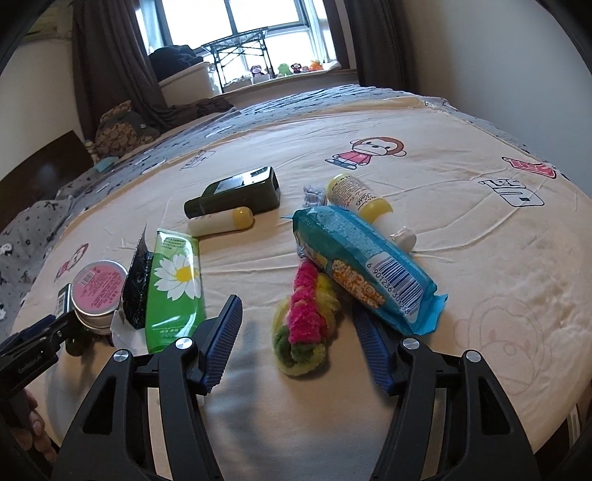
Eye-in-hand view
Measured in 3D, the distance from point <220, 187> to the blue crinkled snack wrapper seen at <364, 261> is 17.8 centimeters.
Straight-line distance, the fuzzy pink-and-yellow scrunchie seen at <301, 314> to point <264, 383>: 4.6 centimeters.
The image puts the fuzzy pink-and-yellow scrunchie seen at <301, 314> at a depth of 9.5 centimeters.
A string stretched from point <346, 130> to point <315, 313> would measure 36.4 centimeters.
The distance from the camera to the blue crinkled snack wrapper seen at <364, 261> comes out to 9.8 centimeters.
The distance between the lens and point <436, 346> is 9.1 centimeters.
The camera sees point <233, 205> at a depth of 21.3 centimeters.
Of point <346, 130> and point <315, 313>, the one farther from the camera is point <346, 130>.
